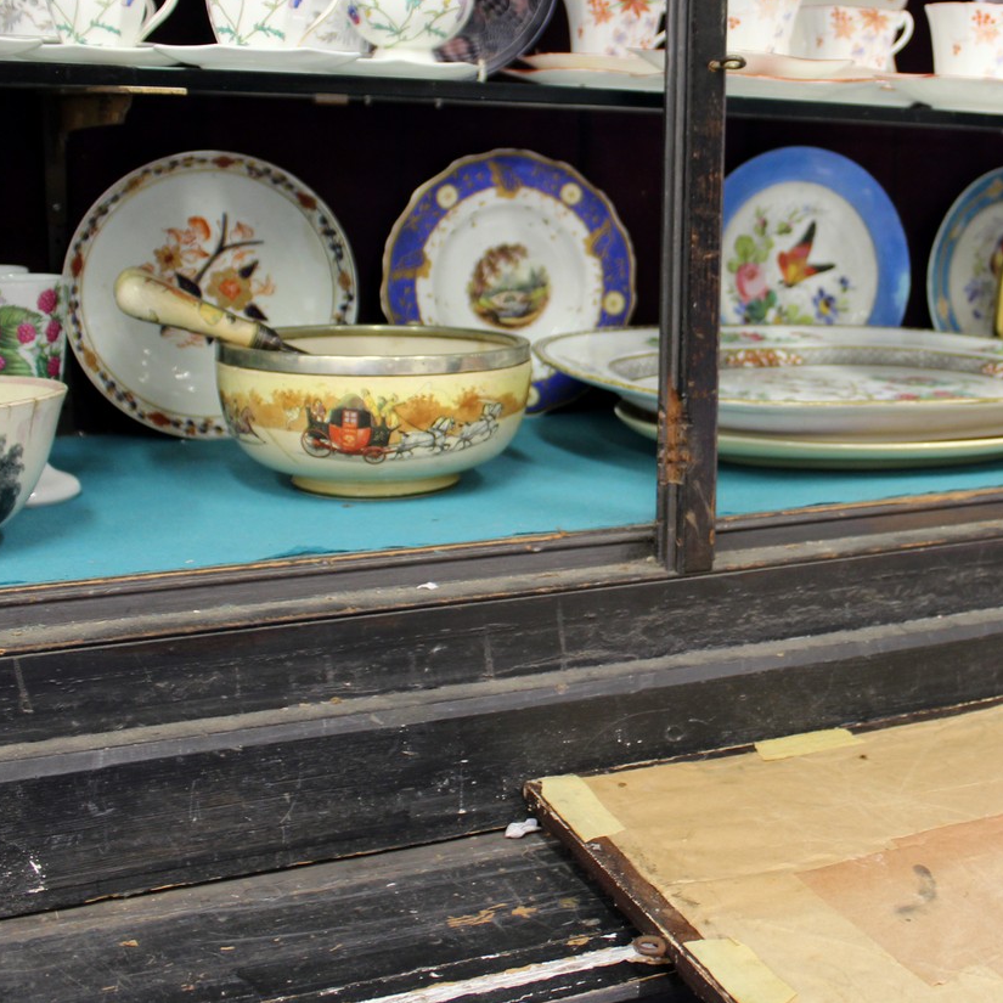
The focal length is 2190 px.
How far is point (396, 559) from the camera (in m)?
1.441
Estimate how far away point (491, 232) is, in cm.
186.3
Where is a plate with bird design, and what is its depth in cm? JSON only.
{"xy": [811, 244], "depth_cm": 202.6}
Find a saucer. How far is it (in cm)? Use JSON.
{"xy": [258, 58], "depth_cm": 146.0}
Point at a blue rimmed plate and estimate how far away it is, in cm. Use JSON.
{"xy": [512, 257], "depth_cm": 187.1}
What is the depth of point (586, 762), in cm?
147.3
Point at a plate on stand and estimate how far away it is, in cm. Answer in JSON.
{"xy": [207, 257], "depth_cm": 174.0}
